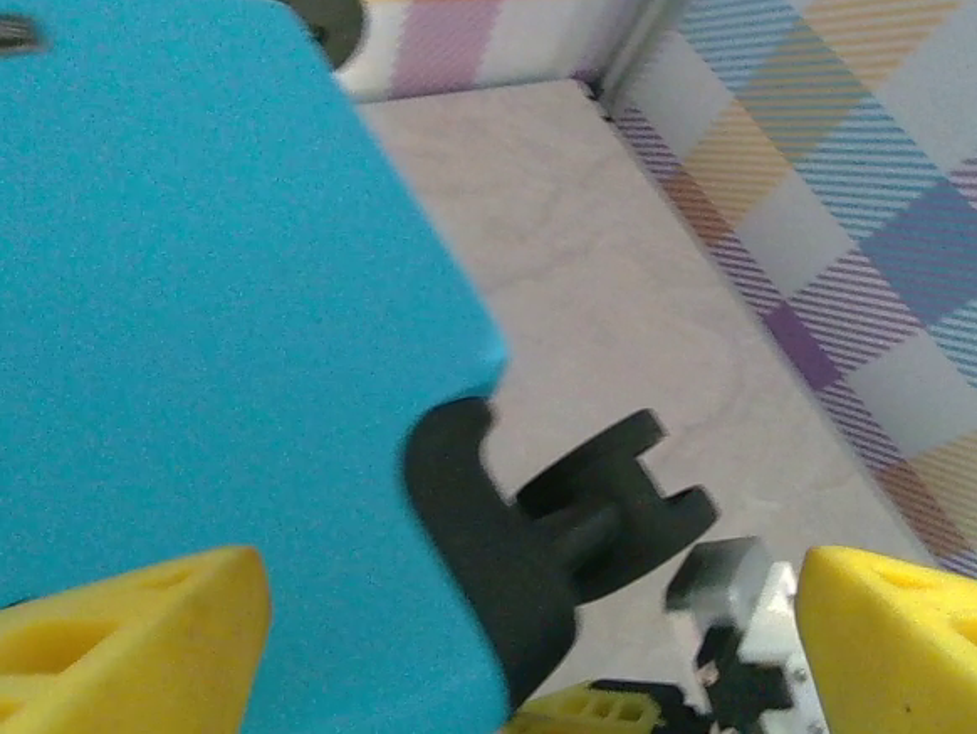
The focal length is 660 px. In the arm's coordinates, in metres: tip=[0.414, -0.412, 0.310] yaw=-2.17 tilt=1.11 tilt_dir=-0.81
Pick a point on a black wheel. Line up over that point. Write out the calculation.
Black wheel: at (588, 506)
Where the gripper would land: (419, 653)
Gap right in the image ≈ 0.049 m
Gap up in the image ≈ 0.043 m
Image right, in the arm's axes = (cos(yaw), sin(yaw)) = (cos(-2.17), sin(-2.17)) = (-0.564, -0.826)
Image up, in the arm's axes = (-sin(yaw), cos(yaw)) = (0.826, -0.564)
Move = gap right × image right + gap up × image up = 0.049 × (-0.564, -0.826) + 0.043 × (0.826, -0.564) = (0.008, -0.065) m
Target = tip + move = (0.414, -0.412) + (0.008, -0.065) = (0.422, -0.477) m
Distance to move = √(0.008² + (-0.065)²) = 0.065 m
Lined up to begin with (within 0.02 m)? 0.065 ≥ 0.02, so no
